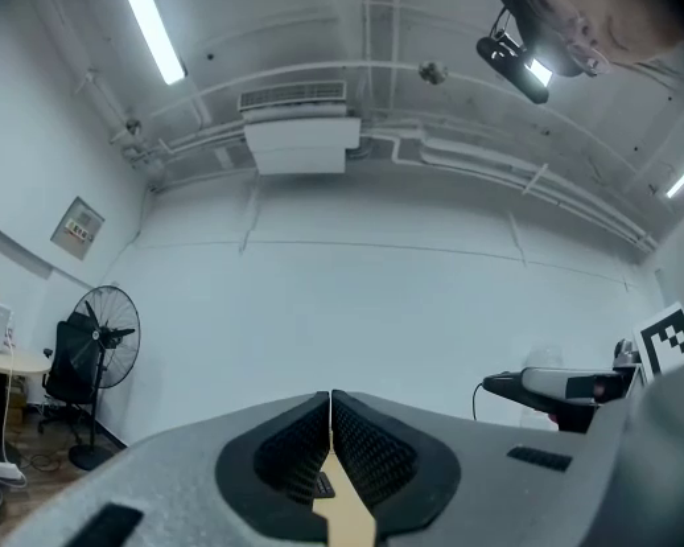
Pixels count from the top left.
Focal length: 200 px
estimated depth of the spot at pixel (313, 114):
140.2 centimetres
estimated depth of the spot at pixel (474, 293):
144.3 centimetres
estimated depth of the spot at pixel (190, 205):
196.8 centimetres
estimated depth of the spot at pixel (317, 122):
141.3 centimetres
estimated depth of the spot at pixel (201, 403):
103.8 centimetres
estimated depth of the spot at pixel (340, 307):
139.5 centimetres
